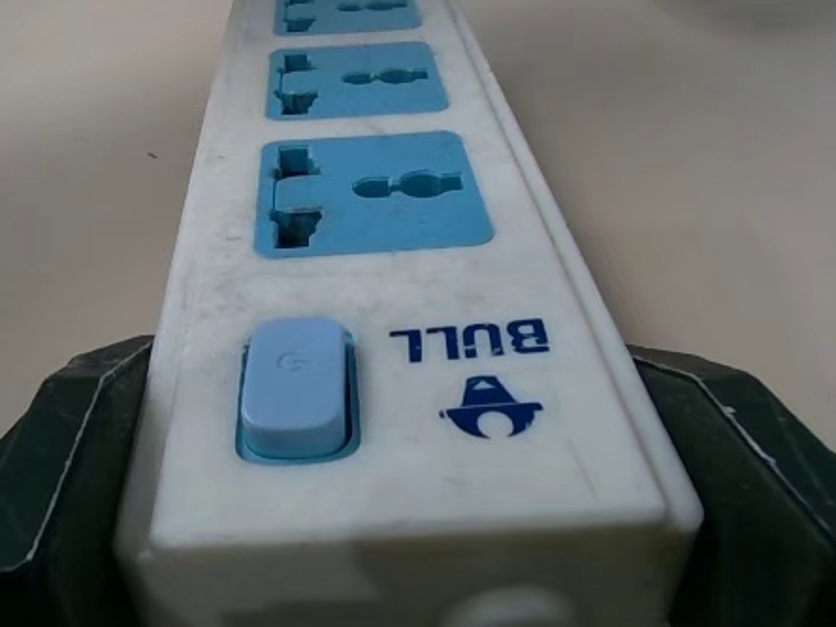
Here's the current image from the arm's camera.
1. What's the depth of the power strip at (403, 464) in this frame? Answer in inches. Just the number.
2.7
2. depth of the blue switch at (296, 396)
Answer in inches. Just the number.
2.8
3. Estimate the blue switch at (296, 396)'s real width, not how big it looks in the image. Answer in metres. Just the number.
0.011
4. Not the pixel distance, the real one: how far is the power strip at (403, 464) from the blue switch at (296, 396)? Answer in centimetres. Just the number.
1.2
